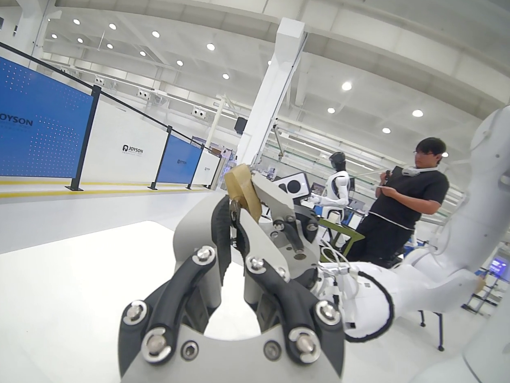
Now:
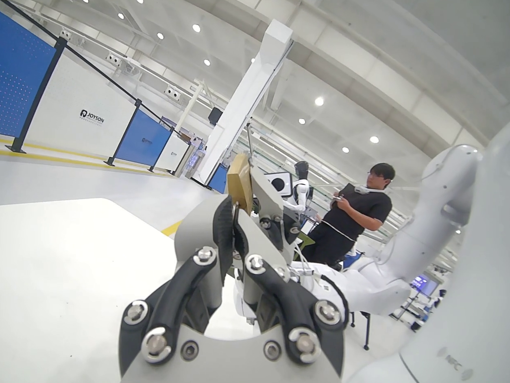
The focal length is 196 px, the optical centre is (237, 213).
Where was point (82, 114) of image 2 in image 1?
[124, 149]
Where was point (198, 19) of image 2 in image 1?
[211, 38]
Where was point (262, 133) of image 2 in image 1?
[290, 131]
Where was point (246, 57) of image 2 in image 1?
[262, 62]
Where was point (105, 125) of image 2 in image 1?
[145, 154]
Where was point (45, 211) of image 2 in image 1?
[104, 241]
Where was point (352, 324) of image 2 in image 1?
[422, 324]
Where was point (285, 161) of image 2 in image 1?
[319, 155]
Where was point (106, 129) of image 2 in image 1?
[146, 158]
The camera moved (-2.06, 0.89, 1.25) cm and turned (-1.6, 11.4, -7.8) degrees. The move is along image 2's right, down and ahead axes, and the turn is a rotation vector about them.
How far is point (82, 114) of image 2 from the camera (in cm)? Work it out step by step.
Same point in image 1: (124, 149)
Lens distortion: too large to triangulate
Depth by eye ~ 253.7 cm
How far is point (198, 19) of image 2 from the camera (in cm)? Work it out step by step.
Same point in image 1: (211, 38)
Lens distortion: too large to triangulate
Depth by eye ~ 532.6 cm
